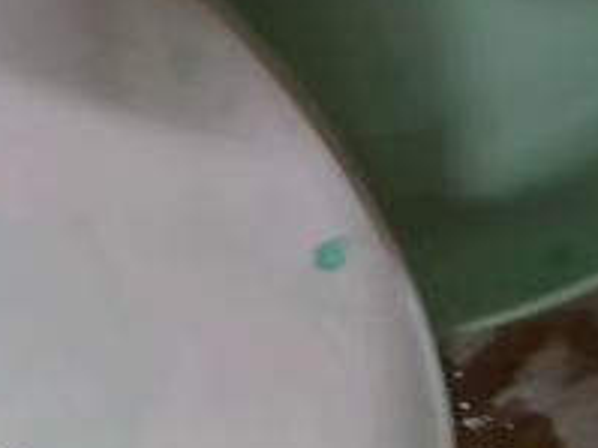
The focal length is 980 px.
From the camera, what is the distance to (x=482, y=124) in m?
0.159

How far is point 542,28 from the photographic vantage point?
6.00 inches

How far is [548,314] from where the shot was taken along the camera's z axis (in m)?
0.171

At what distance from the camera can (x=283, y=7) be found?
0.533 ft

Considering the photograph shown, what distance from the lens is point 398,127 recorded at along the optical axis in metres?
0.163

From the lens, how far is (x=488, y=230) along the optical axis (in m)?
0.162

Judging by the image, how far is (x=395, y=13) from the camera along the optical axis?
0.520ft

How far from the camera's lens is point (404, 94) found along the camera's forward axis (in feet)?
0.529
